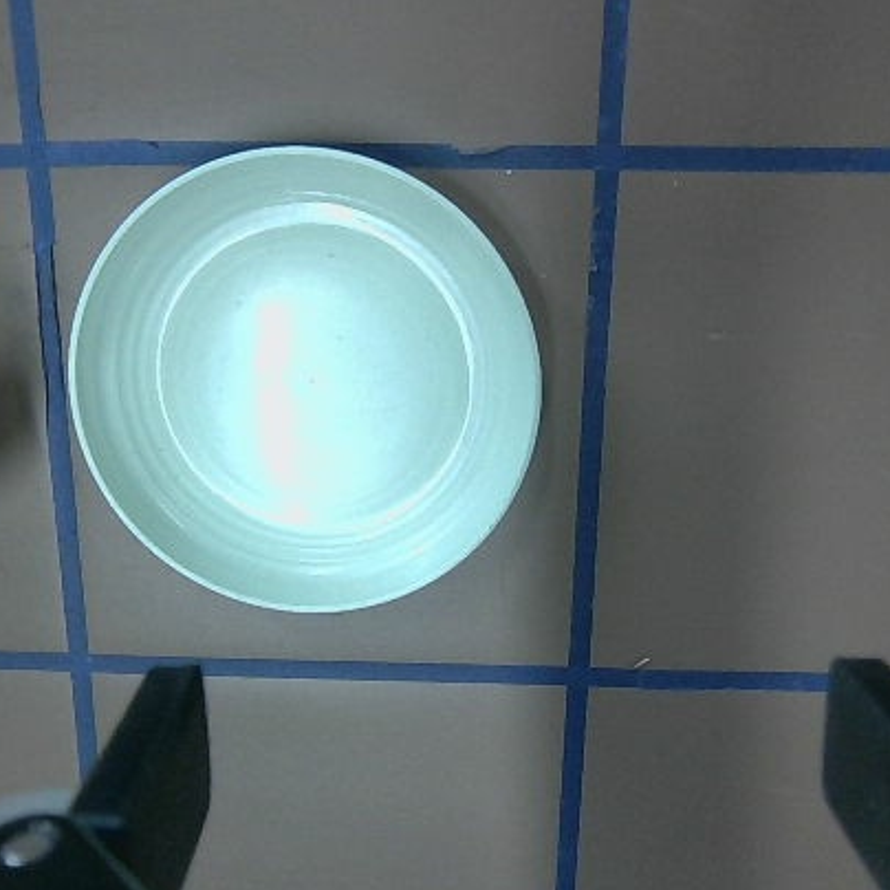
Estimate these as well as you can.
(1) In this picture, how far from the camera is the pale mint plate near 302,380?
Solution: around 44.5 cm
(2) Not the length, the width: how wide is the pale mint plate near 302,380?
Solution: around 19.7 cm
